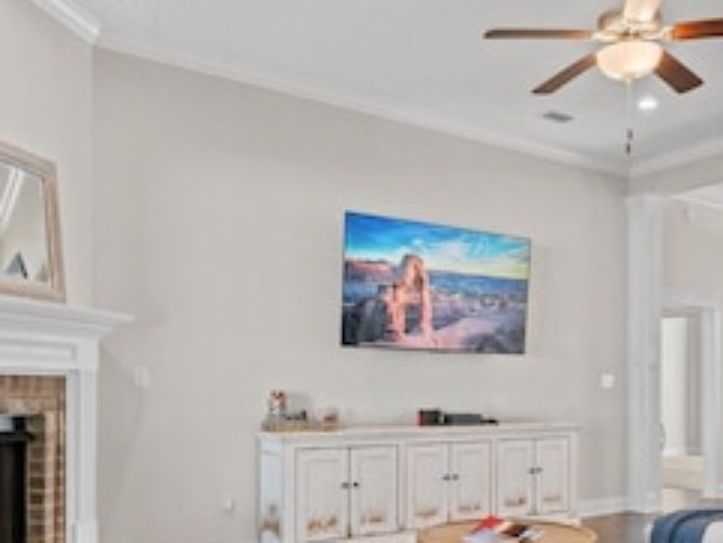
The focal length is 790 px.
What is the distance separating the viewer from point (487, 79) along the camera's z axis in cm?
541

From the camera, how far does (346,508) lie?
4.96 meters

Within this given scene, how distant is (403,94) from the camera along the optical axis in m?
5.74

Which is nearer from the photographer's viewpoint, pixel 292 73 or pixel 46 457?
pixel 46 457

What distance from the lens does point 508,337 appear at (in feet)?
20.5

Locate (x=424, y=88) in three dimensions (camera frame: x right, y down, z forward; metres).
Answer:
(0.47, -1.21, 5.61)

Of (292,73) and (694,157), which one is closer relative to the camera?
(292,73)

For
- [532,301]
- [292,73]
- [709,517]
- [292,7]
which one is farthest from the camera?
[532,301]

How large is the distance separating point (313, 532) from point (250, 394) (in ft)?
3.25

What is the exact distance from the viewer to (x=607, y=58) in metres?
3.39

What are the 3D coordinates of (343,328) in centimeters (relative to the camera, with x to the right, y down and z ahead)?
(-9, 43, 555)

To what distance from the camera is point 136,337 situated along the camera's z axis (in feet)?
16.0

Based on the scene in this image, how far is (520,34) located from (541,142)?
3.17 m

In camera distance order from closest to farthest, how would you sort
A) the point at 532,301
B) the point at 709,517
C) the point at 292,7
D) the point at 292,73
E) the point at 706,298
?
1. the point at 709,517
2. the point at 292,7
3. the point at 292,73
4. the point at 532,301
5. the point at 706,298

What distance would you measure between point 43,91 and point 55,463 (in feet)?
6.23

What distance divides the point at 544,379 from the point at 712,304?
97.3 inches

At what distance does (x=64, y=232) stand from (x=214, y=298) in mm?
1028

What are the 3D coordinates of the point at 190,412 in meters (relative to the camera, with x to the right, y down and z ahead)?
(-1.03, 0.90, 4.97)

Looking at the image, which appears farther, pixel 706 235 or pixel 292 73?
pixel 706 235

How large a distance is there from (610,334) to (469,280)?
1.73 meters

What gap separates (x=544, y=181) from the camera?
6.73 m

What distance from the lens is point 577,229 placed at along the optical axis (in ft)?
22.6

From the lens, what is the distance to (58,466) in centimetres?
415
